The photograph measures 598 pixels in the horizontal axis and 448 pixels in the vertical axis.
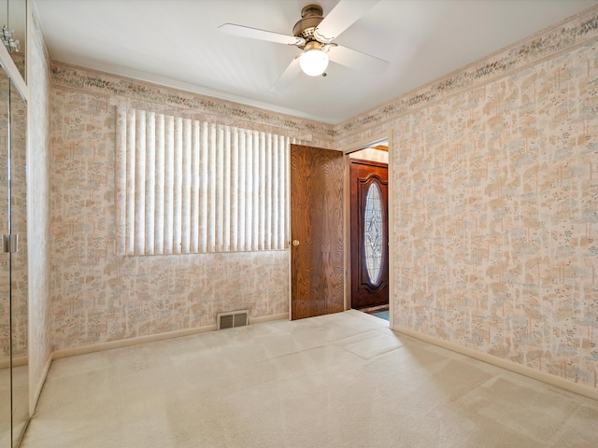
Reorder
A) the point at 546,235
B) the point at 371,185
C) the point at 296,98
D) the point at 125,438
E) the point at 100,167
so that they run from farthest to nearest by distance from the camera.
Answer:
1. the point at 371,185
2. the point at 296,98
3. the point at 100,167
4. the point at 546,235
5. the point at 125,438

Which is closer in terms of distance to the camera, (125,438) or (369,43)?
(125,438)

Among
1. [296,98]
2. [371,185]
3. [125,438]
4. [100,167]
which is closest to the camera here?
[125,438]

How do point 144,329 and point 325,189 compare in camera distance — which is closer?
point 144,329

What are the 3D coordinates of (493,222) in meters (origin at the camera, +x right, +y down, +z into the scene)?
(1.66, -0.01, 2.48)

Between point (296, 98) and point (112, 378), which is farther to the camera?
point (296, 98)

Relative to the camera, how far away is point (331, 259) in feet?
13.1

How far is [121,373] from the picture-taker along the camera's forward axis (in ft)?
7.60

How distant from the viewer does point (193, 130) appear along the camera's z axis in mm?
3193

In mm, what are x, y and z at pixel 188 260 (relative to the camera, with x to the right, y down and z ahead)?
(-1210, 403, 3182)

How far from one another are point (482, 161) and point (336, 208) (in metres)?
1.90

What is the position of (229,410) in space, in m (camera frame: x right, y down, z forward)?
(-0.44, 1.18, 1.84)

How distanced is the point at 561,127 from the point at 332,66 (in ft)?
6.13

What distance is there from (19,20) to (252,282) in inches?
113

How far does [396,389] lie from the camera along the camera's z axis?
2062mm

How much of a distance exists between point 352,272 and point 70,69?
398cm

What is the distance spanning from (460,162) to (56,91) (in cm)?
374

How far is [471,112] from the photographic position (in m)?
2.65

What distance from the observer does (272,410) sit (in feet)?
6.00

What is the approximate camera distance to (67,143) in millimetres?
2652

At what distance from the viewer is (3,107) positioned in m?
1.40

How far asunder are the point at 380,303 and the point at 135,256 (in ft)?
11.7

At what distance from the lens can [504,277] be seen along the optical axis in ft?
7.91
